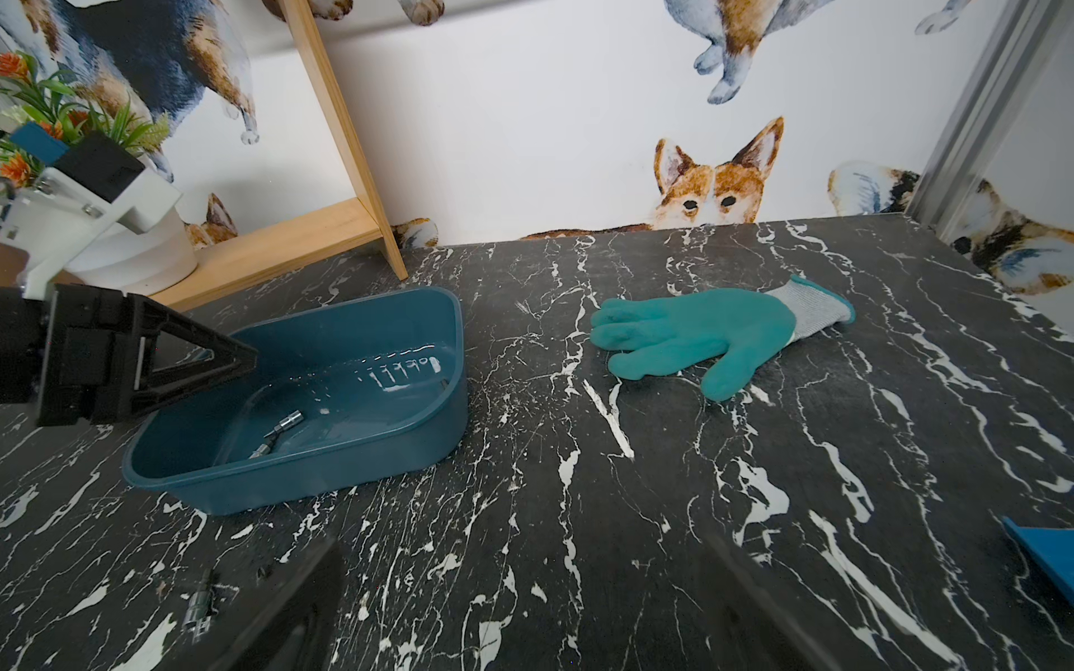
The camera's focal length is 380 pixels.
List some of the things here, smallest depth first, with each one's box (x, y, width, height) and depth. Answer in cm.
1. small metal part: [183, 569, 30, 72]; 23.9 cm
2. teal work glove: [590, 276, 265, 125]; 34.0 cm
3. blue plastic object: [123, 287, 345, 228]; 37.1 cm
4. white flower pot: [65, 208, 132, 87]; 42.7 cm
5. wooden shelf: [150, 198, 231, 113]; 47.5 cm

